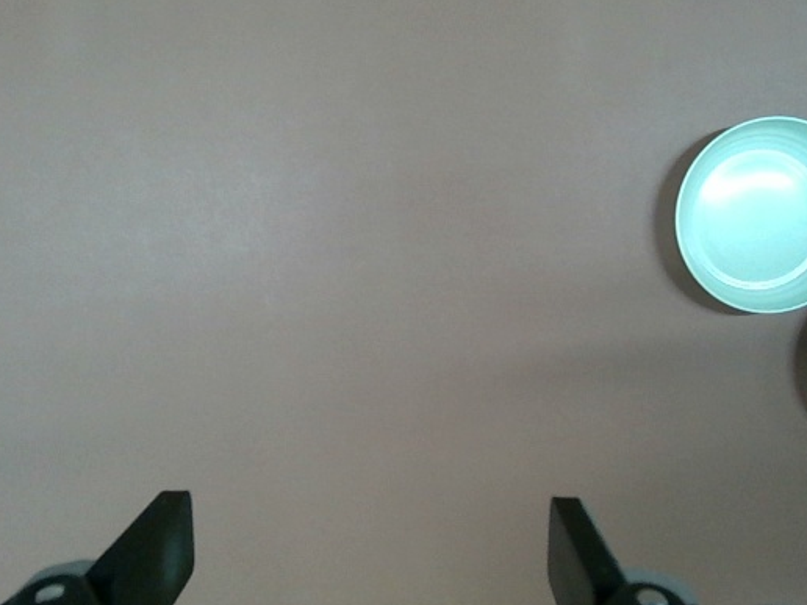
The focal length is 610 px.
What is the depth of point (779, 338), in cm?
64.6
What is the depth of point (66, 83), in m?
0.62
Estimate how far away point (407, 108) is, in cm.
62.3
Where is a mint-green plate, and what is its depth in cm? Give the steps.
Position in the image: (771, 204)
Edges: (772, 118), (772, 311)
Span in pixels = 311 − 118 = 193 px
True span ≈ 19.6 cm
Distance = focal length × true span / span in pixels = 610 × 19.6 / 193 = 61.9 cm
